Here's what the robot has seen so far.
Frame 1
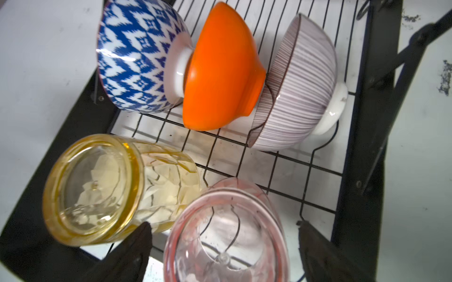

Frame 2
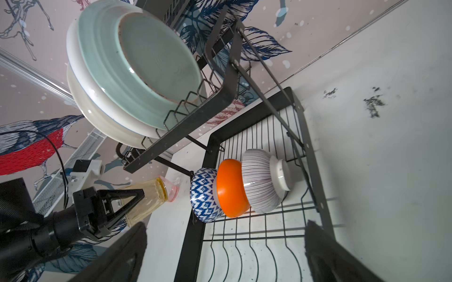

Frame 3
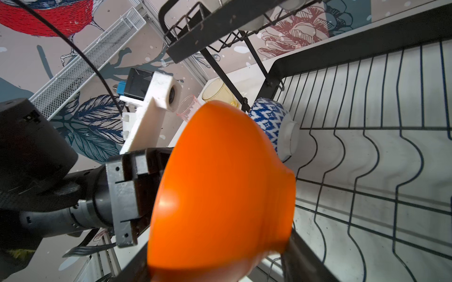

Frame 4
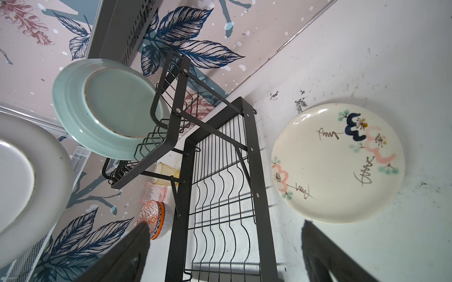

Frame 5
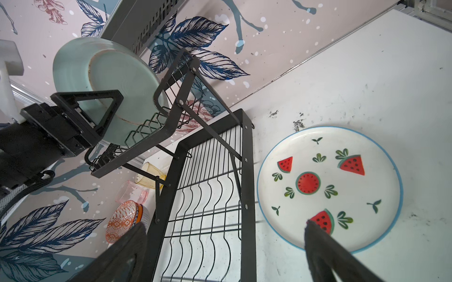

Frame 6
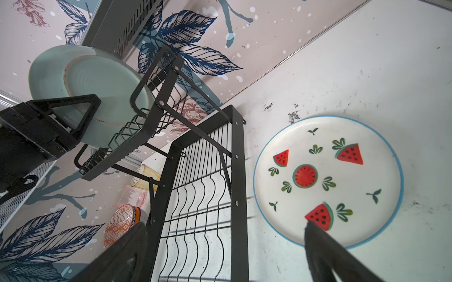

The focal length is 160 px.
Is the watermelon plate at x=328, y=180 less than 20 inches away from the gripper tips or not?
yep
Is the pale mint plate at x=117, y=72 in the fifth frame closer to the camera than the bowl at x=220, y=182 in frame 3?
nope
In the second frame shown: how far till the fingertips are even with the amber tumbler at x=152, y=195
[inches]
8.2
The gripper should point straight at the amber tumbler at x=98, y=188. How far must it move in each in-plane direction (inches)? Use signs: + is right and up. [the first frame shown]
(-3.0, +0.7)
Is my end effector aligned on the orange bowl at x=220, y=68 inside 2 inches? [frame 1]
nope
